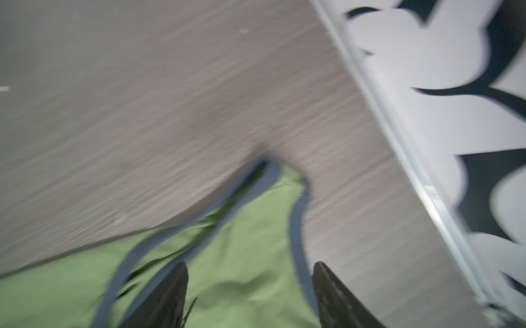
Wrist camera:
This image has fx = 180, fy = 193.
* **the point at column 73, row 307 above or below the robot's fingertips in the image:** below
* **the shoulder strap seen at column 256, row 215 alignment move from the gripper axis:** left: 1 millimeter, then down: 60 millimeters
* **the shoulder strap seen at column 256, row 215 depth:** 218 millimeters
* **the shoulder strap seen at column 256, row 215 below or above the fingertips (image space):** above
